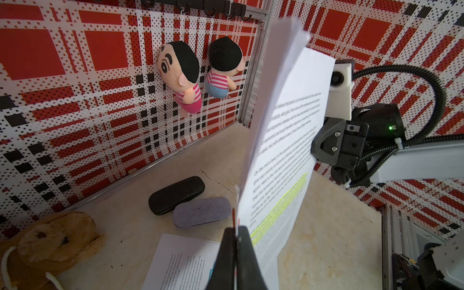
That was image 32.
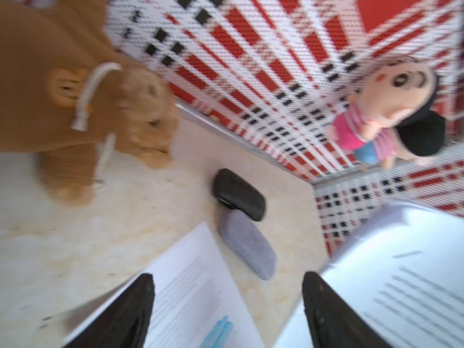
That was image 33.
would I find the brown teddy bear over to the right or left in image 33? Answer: Left
